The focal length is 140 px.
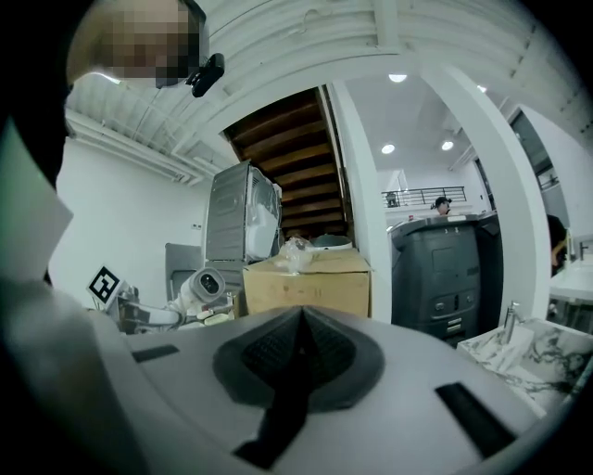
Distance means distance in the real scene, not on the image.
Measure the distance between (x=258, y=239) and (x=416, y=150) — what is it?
5109mm

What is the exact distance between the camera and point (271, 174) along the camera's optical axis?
194.9 cm

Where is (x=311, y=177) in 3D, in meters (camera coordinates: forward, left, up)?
(1.840, -0.142, 0.806)

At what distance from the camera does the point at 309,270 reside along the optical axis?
0.489m

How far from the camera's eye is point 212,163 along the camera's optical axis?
1879 mm

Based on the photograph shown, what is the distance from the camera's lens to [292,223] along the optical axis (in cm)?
254.3

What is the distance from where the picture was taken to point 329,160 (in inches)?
66.57

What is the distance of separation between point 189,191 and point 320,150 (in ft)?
7.962

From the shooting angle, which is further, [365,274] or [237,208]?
[237,208]

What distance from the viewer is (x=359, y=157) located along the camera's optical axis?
70.2cm

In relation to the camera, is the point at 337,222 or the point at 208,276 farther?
the point at 337,222

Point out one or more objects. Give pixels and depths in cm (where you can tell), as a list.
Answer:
- cardboard box (311,284): 46.4 cm
- dark bin (445,269)
- hair dryer (199,288): 21.2 cm

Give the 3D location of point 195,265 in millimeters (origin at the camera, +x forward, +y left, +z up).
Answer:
(2057, 1841, -524)

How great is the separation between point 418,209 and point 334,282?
5.454 m

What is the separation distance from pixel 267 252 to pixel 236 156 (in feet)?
5.163

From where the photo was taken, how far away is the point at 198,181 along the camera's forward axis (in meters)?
2.076

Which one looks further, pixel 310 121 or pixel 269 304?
pixel 310 121

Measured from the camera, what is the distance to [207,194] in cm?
254.1
